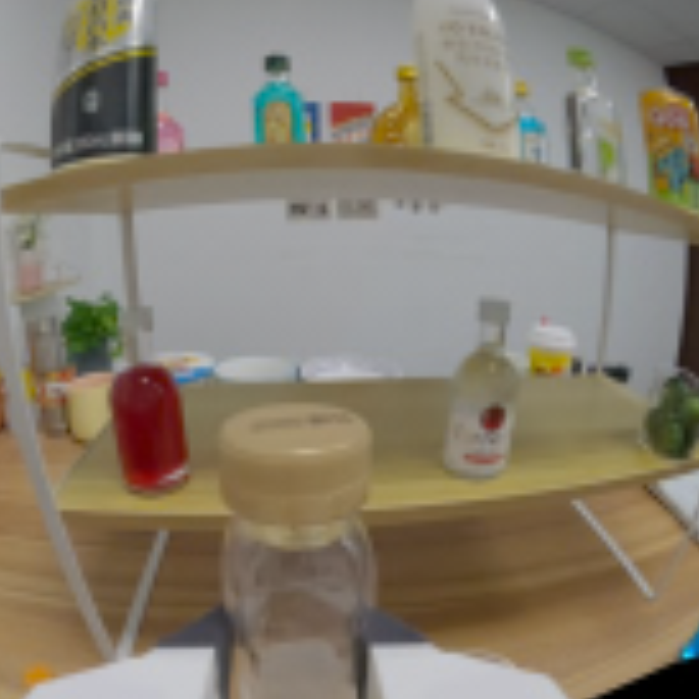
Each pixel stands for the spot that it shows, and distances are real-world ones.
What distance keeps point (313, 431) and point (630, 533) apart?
1.643 feet

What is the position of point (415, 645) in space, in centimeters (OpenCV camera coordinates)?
(1.9, 7.0, 8.9)

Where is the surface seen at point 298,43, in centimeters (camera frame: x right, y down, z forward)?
(-17.3, -146.0, 172.9)

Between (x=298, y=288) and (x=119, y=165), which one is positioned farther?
(x=298, y=288)

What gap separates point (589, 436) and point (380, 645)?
268 millimetres

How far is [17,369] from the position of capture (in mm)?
166

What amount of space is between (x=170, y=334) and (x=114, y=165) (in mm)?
1984

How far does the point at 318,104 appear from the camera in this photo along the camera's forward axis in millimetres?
1826

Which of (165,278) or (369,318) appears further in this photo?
(369,318)

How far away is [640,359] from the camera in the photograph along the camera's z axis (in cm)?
244.3

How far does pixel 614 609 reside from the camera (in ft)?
0.986

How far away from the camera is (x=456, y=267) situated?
2.112 metres

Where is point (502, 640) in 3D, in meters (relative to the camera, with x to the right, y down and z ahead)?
(0.134, 0.227, 0.288)

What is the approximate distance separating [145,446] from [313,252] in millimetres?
1858

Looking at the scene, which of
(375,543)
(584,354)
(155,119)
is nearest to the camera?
(155,119)

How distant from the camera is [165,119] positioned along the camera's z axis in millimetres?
268

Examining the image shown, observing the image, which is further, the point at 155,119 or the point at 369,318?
the point at 369,318

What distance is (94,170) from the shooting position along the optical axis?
153 millimetres

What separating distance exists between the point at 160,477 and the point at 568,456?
0.253 m

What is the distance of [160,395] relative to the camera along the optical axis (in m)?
0.206

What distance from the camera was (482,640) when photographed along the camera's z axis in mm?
290

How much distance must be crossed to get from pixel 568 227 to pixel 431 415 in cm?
226.0

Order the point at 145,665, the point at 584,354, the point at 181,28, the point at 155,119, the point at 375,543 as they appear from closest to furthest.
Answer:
the point at 145,665 → the point at 155,119 → the point at 375,543 → the point at 181,28 → the point at 584,354
